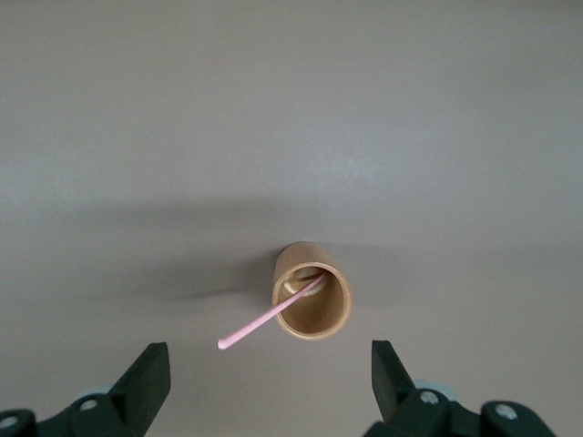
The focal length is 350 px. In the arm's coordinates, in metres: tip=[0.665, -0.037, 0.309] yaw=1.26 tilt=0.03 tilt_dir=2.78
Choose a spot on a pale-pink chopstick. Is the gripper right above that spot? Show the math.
Pale-pink chopstick: pixel (231, 339)
Going straight down, the gripper lands at: (283, 247)
Error right in the picture ≈ -0.041 m
Error up in the picture ≈ -0.049 m
Picture right, in the arm's axes = (cos(yaw), sin(yaw)) = (cos(1.26), sin(1.26)) = (0.306, 0.952)
Picture up, in the arm's axes = (-sin(yaw), cos(yaw)) = (-0.952, 0.306)
Move = error right · picture right + error up · picture up = -0.041 · (0.306, 0.952) + (-0.049) · (-0.952, 0.306) = (0.034, -0.054) m
Target = tip + move = (0.665, -0.037) + (0.034, -0.054) = (0.699, -0.091) m
Length of the move = √(0.034² + (-0.054)²) = 0.064 m
Lined up (within 0.02 m)? 0.064 ≥ 0.02, so no
